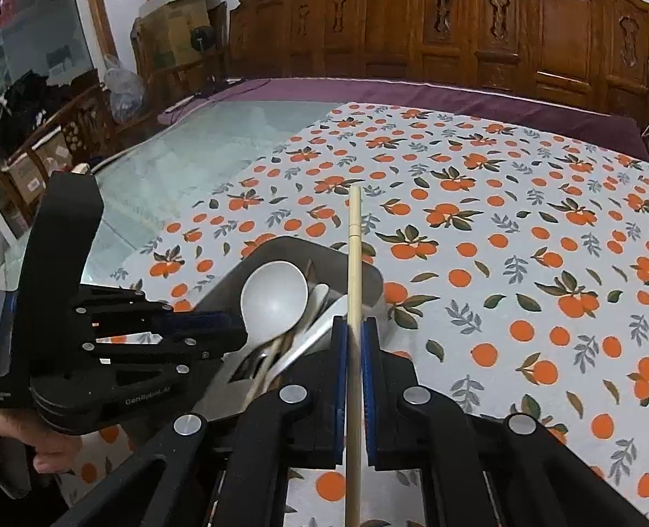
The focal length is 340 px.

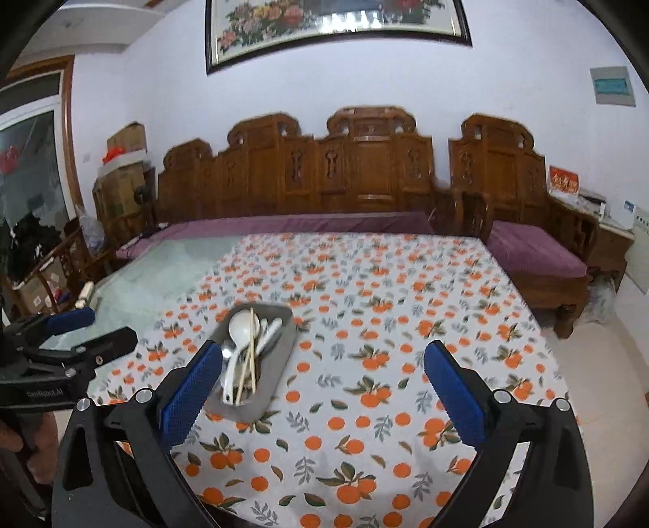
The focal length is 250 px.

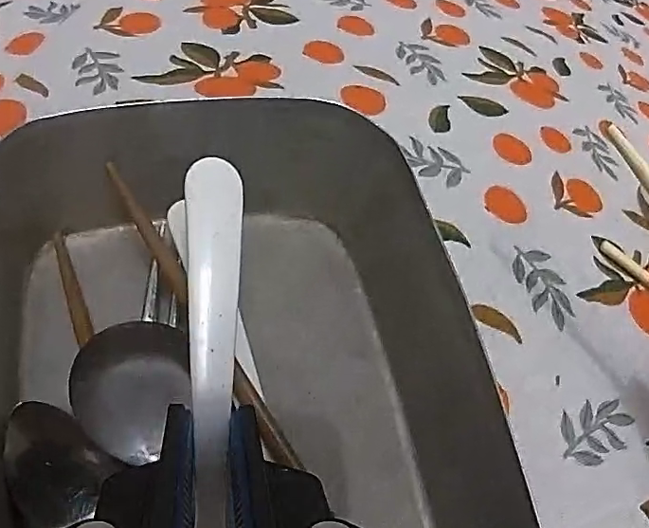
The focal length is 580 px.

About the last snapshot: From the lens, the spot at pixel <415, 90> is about 28.3cm away.
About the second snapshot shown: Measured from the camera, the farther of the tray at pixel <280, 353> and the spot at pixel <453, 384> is the tray at pixel <280, 353>.
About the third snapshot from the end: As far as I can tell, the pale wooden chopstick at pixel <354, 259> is 14.1cm from the camera.
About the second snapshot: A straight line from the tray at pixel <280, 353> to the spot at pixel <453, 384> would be 31.1cm long.
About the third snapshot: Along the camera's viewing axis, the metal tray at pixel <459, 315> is 14.5cm out.
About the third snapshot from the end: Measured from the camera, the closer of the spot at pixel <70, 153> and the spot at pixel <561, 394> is the spot at pixel <561, 394>.
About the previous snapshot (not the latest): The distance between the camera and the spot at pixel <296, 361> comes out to 38.8cm.
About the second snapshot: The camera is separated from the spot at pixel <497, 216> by 120.0cm.
